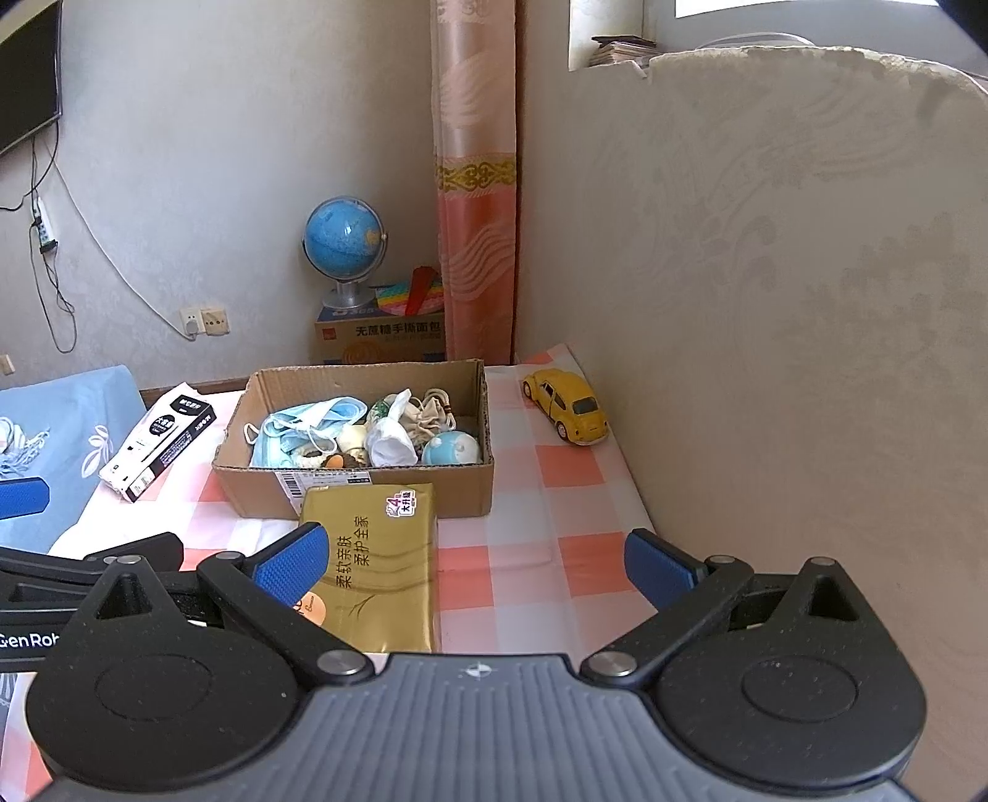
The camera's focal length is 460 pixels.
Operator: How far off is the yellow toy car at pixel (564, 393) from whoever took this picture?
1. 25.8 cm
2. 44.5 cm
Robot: 2. 44.5 cm
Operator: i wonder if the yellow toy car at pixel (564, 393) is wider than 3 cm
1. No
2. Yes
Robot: 2. Yes
